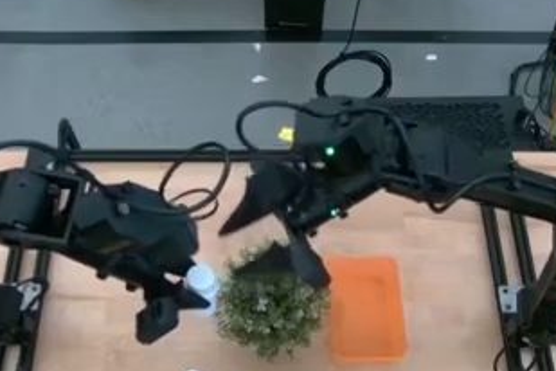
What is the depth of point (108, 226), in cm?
54.1
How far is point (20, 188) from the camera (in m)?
0.553
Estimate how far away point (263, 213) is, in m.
0.702
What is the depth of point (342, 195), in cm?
62.1
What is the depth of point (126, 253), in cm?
61.7
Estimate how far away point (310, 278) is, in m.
0.596
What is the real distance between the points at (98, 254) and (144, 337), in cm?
10.3
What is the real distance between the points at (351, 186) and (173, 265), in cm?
25.0
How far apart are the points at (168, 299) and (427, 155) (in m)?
0.310
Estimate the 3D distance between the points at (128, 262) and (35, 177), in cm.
13.3
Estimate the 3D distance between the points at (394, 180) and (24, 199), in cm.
36.3
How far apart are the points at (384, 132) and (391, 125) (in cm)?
2.2
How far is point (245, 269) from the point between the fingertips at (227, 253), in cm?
4.1
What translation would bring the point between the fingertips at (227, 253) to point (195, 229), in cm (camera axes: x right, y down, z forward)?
-3.5, -2.7, -3.4
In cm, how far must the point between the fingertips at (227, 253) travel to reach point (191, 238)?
6.8
